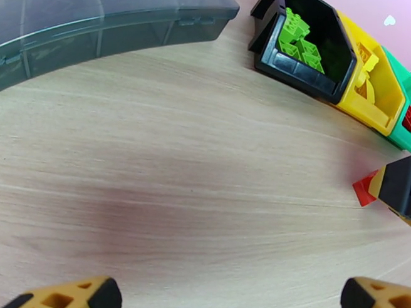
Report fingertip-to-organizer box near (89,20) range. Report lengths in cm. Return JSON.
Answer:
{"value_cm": 21.2}
